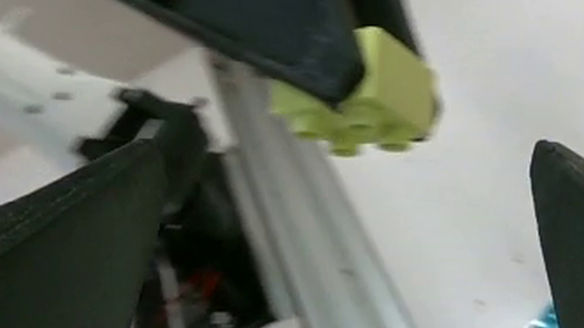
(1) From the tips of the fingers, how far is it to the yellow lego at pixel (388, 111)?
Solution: about 2.5cm
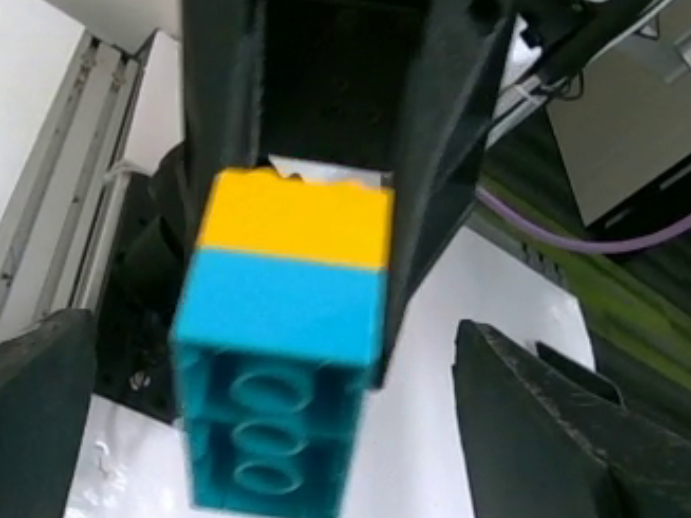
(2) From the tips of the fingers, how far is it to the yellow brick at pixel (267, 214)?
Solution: about 2.2cm
